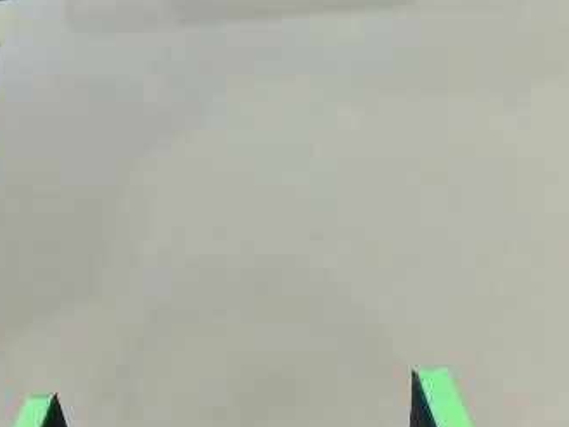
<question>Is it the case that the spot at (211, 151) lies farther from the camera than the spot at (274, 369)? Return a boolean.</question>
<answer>True</answer>
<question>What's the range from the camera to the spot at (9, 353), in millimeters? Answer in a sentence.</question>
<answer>Seen from the camera, the spot at (9, 353) lies at a depth of 419 mm.</answer>
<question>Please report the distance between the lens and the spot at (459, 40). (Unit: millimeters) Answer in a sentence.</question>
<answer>In this image, the depth of the spot at (459, 40) is roughly 511 mm.</answer>
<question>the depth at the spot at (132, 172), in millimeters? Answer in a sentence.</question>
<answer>The spot at (132, 172) sits 477 mm from the camera.</answer>
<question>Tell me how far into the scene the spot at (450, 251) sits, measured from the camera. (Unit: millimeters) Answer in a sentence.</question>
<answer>The distance between the lens and the spot at (450, 251) is 433 mm.</answer>
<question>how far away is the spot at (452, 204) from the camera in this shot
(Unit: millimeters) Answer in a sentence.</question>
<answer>The z-distance from the camera to the spot at (452, 204) is 448 mm.</answer>
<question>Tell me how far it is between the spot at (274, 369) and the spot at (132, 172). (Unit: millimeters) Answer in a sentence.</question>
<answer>The direct distance between the spot at (274, 369) and the spot at (132, 172) works out to 189 mm.</answer>
